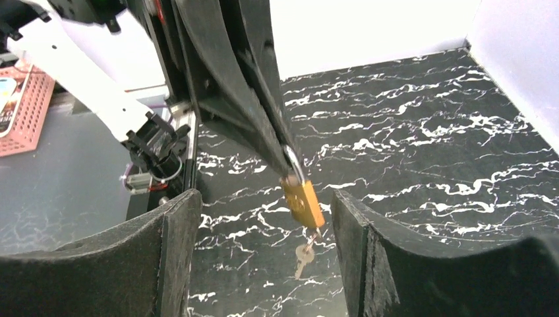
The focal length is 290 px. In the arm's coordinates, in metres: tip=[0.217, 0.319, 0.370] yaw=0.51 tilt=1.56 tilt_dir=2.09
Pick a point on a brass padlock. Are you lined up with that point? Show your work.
Brass padlock: at (301, 199)
Going straight down, the gripper lands: below the picture
Offset right in the picture ~ 0.018 m
Offset up in the picture ~ 0.018 m
Picture right, in the arm's axes = (cos(yaw), sin(yaw)) = (cos(0.51), sin(0.51)) = (0.873, 0.488)
Picture up, in the arm's axes = (-sin(yaw), cos(yaw)) = (-0.488, 0.873)
Move = offset right * picture right + offset up * picture up = 0.018 * (0.873, 0.488) + 0.018 * (-0.488, 0.873) = (0.007, 0.024) m
Target = tip + move = (0.217, 0.319) + (0.007, 0.024) = (0.224, 0.343) m
Length of the move = sqrt(0.007**2 + 0.024**2) = 0.025 m
Lined up (within 0.02 m)? 0.025 >= 0.02, so no
